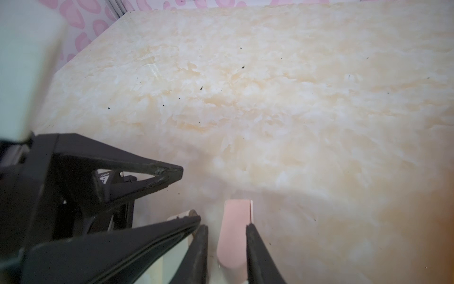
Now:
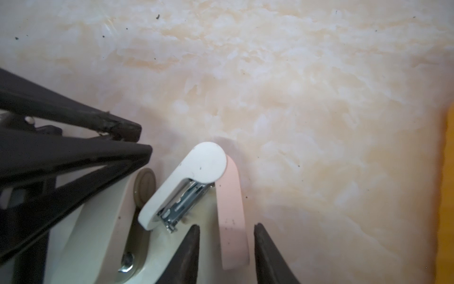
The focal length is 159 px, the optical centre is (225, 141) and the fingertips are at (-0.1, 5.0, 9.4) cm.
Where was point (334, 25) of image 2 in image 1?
[347, 89]
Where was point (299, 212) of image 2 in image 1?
[316, 262]
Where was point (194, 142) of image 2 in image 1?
[228, 193]
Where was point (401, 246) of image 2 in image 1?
out of view
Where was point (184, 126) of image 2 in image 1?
[220, 179]
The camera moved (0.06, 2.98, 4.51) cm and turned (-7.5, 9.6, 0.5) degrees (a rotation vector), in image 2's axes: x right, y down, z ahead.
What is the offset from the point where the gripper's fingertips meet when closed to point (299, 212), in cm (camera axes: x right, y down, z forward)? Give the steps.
Same point in image 1: (316, 262)
Lens distortion: small
Corrected for the turn = (316, 262) rotated by (7.5, -9.6, -0.5) degrees = (279, 224)
Parallax in x = 279 - 299 = -20 px
Pixels from centre = 279 - 225 = 54 px
Depth = (focal length · move right - pixels from centre · move ahead) / parallax = (159 · 0.06 - 54 · 4.51) / (-20) = (9.54 - 243.54) / (-20) = -234 / (-20) = 11.7 cm
Right of the camera ≈ 5.5 cm
Down from the camera ≈ 4.9 cm
From the fingertips = (right, down, depth) - fingertips = (5.5, 4.9, 11.7) - (-0.1, 5.0, 9.4) = (5.6, -0.1, 2.3) cm
Is that point where the fingertips would close? no
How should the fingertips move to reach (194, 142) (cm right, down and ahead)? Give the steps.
Same point in image 1: (228, 193)
Lens distortion: small, but non-square pixels can throw off triangulation
Estimated depth ≈ 13.7 cm
Right of the camera = (x - centre x) · depth / focal length = (194 - 225) · 13.7 / 159 = -2.7 cm
Down from the camera = (y - centre y) · depth / focal length = (142 - 141) · 13.7 / 159 = 0.1 cm
From the fingertips = (right, down, depth) - fingertips = (-2.7, 0.1, 13.7) - (-0.1, 5.0, 9.4) = (-2.6, -4.9, 4.3) cm
Is that point where the fingertips would close? no
